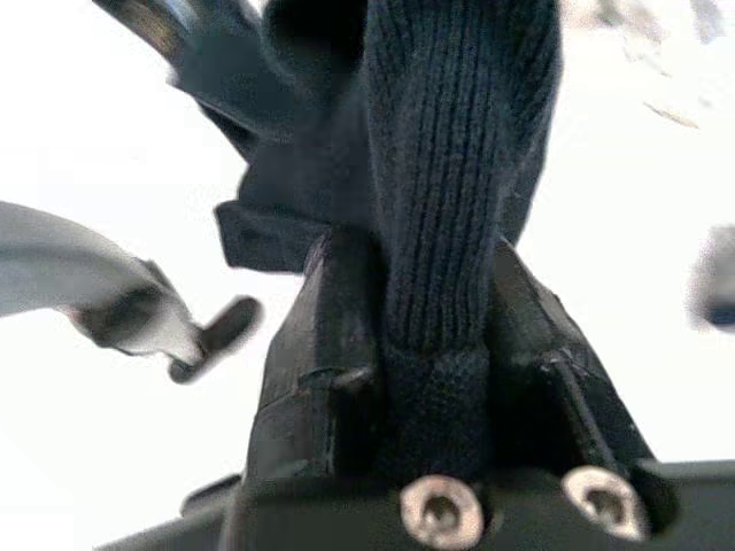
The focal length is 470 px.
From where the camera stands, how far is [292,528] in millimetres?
56

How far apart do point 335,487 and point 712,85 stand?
1.125m

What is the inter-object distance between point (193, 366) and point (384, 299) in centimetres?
79.0

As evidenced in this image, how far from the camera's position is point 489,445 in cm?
6.2

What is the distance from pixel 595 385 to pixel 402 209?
32 mm

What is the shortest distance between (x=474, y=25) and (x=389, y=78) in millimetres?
12

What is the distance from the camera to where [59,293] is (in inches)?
13.99

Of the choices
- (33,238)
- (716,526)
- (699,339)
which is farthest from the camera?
(699,339)

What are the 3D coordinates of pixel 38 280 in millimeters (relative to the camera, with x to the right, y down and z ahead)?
(-235, 9, 330)

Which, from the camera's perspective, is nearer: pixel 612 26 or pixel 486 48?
pixel 486 48

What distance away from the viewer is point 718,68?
0.897 meters

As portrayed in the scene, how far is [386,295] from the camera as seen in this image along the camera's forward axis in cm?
6.8

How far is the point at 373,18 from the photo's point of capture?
0.200 ft

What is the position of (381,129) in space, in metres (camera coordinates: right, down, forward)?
(0.002, -0.019, 0.064)

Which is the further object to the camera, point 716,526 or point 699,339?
point 699,339

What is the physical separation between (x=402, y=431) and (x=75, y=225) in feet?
1.292

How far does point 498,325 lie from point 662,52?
111.1 centimetres

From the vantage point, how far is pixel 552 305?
65 millimetres

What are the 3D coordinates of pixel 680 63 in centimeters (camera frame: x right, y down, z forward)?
(61.0, -39.8, 90.6)

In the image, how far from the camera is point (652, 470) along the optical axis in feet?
0.204

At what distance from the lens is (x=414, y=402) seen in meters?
0.060

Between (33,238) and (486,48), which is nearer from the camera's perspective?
(486,48)

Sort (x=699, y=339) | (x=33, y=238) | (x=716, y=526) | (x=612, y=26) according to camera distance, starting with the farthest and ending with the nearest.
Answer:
(x=612, y=26) → (x=699, y=339) → (x=33, y=238) → (x=716, y=526)
